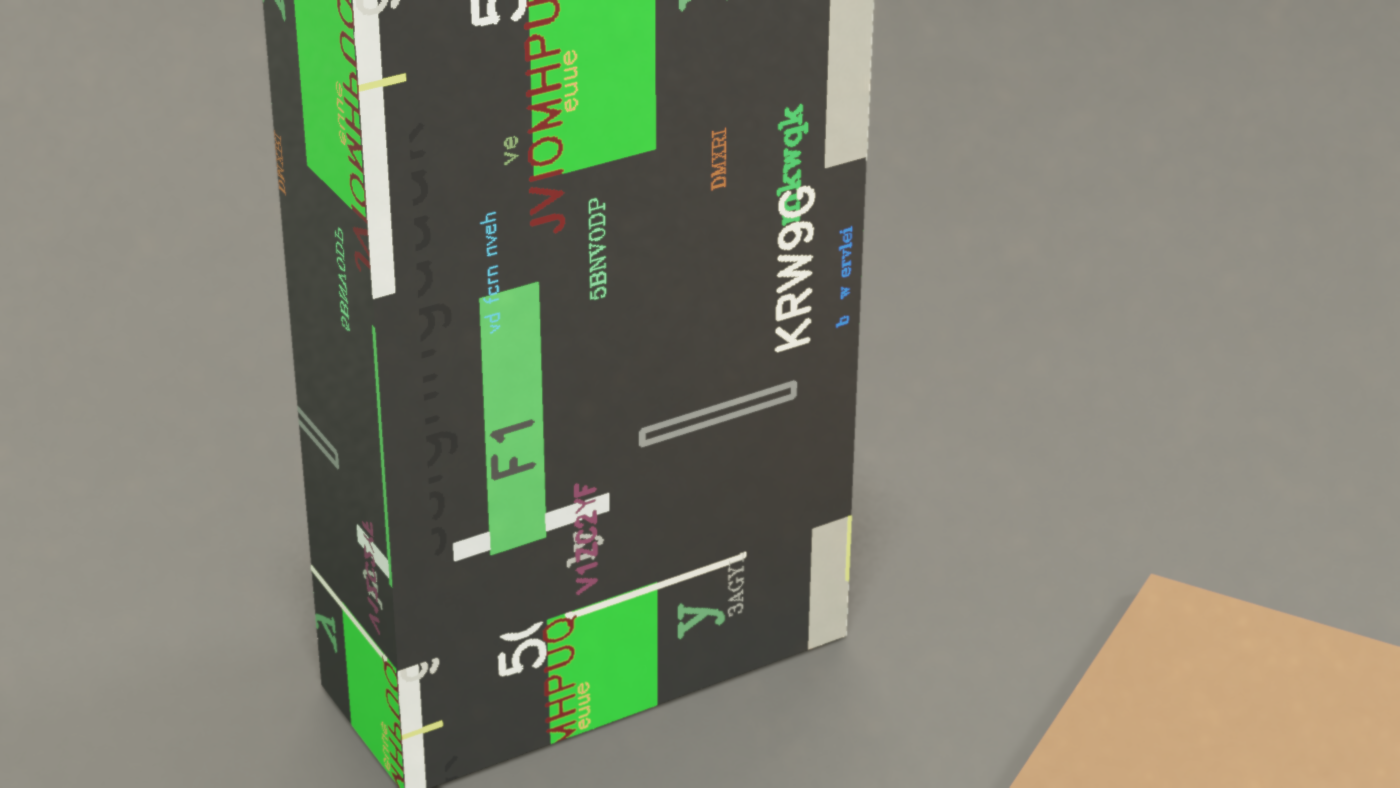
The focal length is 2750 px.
Q: i need the depth for the point at x=249, y=469
A: 58 cm
Q: Has the point at x=650, y=8 got more than 20 cm of space between it and the camera?
A: yes
Q: Is the point at x=286, y=435 further away from the camera than the point at x=655, y=305?
A: yes
Q: Depth reading at the point at x=432, y=758?
A: 49 cm
Q: How far does the point at x=473, y=254 lie from the point of view of this shot?
A: 44 cm
